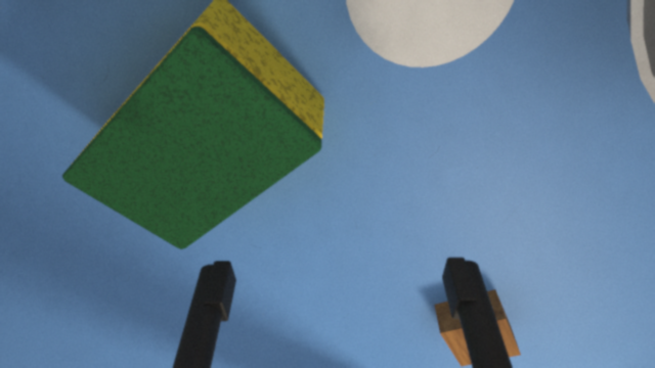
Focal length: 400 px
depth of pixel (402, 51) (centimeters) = 14
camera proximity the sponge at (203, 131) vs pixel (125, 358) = sponge at (203, 131)
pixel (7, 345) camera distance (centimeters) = 35
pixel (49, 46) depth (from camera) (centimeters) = 17
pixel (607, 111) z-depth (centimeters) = 19
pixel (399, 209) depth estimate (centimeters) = 23
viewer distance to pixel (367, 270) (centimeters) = 27
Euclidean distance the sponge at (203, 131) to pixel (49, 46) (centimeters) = 9
